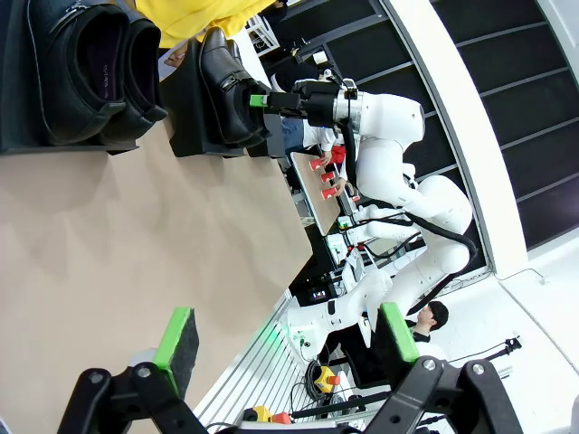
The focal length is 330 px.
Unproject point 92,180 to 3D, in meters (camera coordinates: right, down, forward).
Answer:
(-0.265, -0.056, 0.387)

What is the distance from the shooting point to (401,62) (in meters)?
4.051

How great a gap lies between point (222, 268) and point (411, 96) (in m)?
4.355

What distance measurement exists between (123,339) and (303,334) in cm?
83.3

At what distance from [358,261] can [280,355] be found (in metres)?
1.983

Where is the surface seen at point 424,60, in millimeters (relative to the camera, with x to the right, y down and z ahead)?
(1815, -2165, 3763)

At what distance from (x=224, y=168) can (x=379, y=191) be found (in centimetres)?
39.7

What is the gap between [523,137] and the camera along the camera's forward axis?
361.0cm

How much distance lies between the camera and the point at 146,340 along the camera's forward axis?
1.249 feet

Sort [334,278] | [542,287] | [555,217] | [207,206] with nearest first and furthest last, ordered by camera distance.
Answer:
[207,206], [334,278], [542,287], [555,217]

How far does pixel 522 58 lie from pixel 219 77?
4837mm

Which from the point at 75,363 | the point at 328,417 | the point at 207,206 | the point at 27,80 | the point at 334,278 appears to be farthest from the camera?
the point at 334,278

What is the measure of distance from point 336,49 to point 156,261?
4677 millimetres

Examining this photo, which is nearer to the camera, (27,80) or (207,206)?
(27,80)

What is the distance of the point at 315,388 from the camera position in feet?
3.658

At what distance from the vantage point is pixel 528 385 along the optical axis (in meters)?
1.877

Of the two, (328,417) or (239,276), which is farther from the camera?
(328,417)

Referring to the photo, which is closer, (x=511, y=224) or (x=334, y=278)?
(x=334, y=278)

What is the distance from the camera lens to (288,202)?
1.216 meters

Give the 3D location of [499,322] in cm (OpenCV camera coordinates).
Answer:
(227.8, 108.2, 292.3)

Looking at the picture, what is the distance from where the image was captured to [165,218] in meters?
0.517

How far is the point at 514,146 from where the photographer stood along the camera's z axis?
3683 mm

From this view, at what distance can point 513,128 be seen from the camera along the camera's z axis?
363.7cm
